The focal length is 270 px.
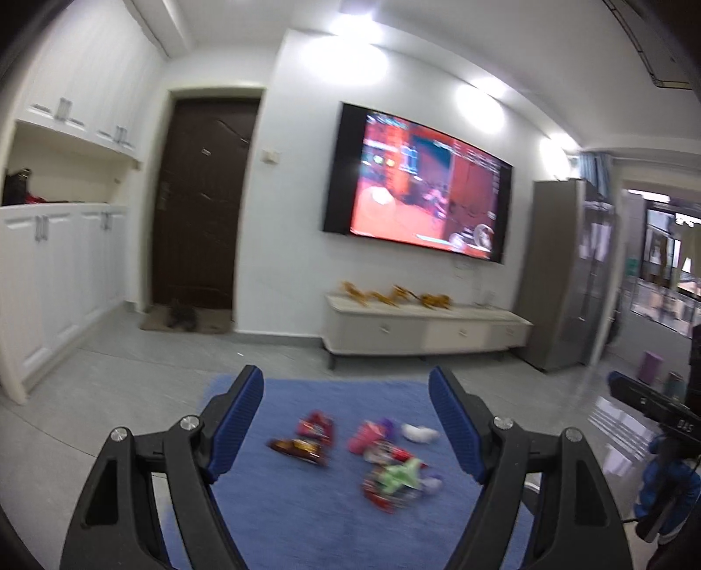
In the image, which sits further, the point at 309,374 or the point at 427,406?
the point at 309,374

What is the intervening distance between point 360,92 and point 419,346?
1802 mm

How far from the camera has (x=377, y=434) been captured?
41.9cm

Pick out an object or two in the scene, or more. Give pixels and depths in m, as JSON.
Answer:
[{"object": "red wrapper", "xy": [314, 425], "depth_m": 0.466}, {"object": "blue cloth-covered table", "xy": [281, 394], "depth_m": 0.579}, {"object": "grey fridge", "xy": [556, 271], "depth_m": 1.796}, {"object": "wall TV", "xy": [415, 184], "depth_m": 1.654}, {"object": "white TV cabinet", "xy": [421, 329], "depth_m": 1.715}, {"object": "dark brown wrapper", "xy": [298, 449], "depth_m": 0.394}]

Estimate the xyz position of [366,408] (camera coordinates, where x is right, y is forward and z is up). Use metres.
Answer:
(0.045, 0.579, -0.261)

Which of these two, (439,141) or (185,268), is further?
(185,268)

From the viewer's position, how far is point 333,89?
1.41 m

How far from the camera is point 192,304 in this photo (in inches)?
83.90

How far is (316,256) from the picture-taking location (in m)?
1.70

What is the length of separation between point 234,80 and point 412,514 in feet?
8.54

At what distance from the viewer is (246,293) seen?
1.68 meters

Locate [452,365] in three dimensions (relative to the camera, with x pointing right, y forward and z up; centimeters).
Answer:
(82.2, 191.1, -54.3)

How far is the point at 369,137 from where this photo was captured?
149.9cm

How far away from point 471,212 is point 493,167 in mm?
479

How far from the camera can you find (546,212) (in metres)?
1.87

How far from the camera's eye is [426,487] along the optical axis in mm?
358

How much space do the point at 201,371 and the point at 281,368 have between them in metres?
0.48

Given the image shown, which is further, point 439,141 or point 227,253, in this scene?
point 227,253
